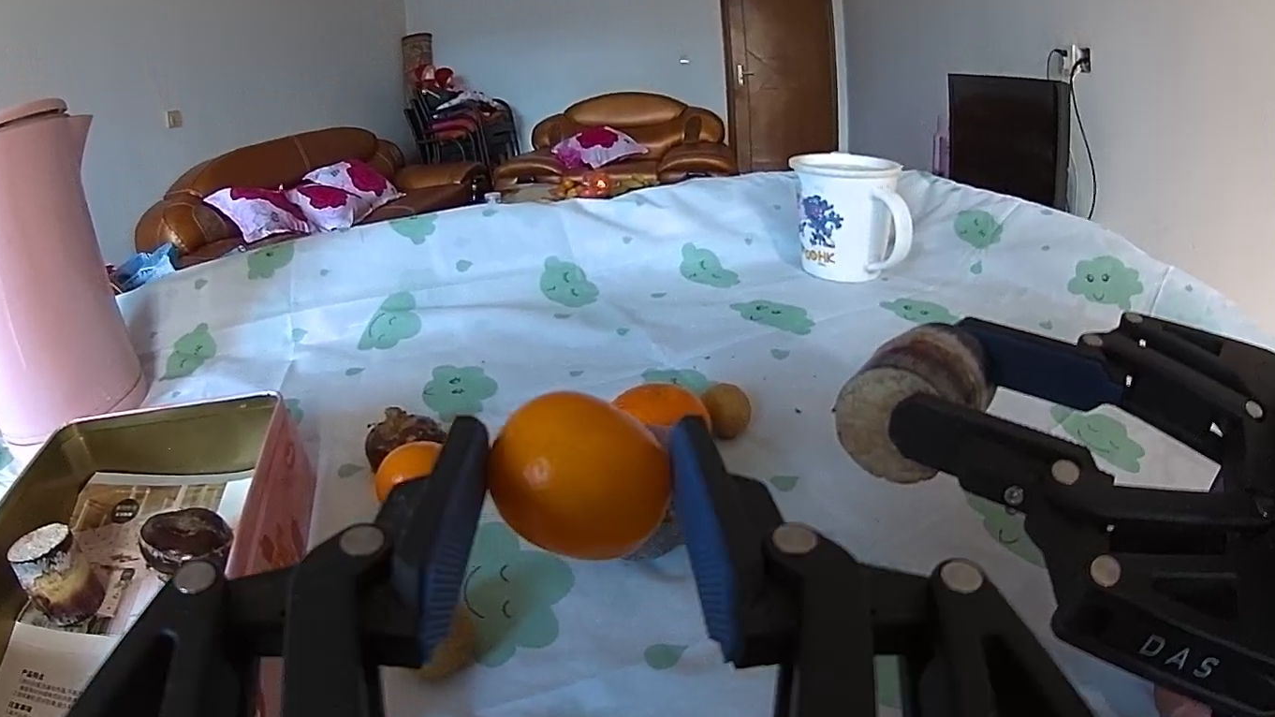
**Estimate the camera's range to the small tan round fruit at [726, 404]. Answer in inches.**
10.1 inches

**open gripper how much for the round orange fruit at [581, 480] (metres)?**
0.037 metres

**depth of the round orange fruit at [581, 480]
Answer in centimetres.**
10.5 centimetres

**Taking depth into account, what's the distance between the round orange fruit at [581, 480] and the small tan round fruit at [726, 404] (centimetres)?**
16.8 centimetres

